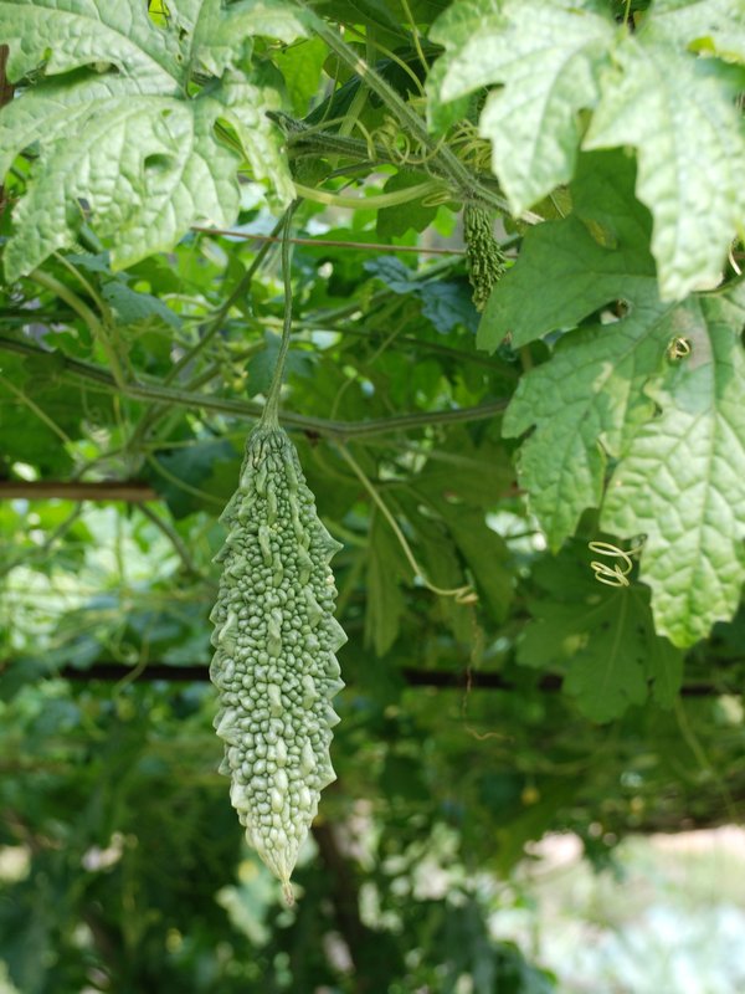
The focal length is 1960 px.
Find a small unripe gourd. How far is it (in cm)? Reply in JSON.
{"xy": [277, 651], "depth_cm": 68.5}
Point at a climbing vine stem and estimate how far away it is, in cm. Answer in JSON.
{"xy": [286, 327], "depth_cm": 75.7}
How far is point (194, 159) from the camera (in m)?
0.70
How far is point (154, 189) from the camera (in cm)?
69.0
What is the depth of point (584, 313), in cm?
75.1
